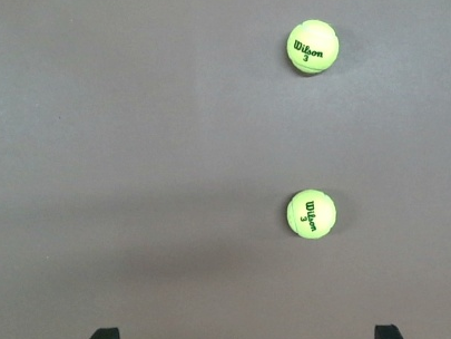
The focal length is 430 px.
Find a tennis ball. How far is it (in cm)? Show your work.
Location: (312, 46)
Edges: (312, 20), (312, 73)
Apparent size = 73 − 20 = 53 px
Real size ≈ 6.7 cm
Depth = focal length × real size / apparent size = 430 × 6.7 / 53 = 54.4 cm
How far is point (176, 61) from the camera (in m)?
0.617
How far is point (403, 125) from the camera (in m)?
0.631
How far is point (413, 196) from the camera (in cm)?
64.4
